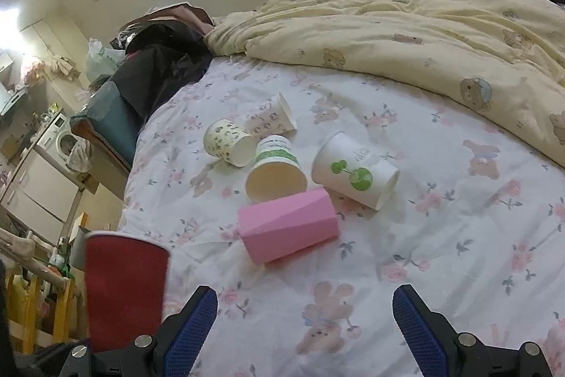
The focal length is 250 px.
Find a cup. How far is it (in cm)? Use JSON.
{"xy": [345, 166], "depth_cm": 25.8}
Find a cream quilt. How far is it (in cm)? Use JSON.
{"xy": [467, 34], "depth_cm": 32.2}
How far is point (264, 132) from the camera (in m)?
0.385
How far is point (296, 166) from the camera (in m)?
0.281
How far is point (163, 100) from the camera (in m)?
0.664
